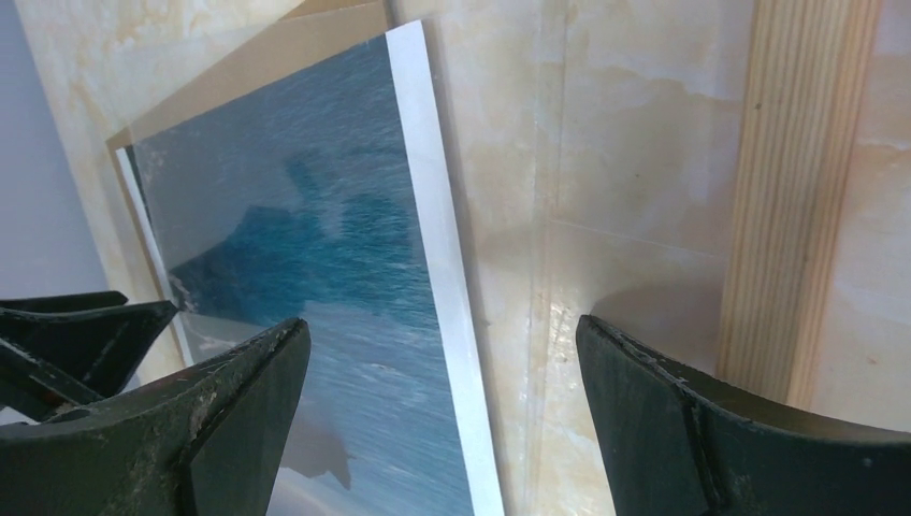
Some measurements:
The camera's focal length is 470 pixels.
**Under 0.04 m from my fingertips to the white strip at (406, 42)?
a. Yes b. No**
b.

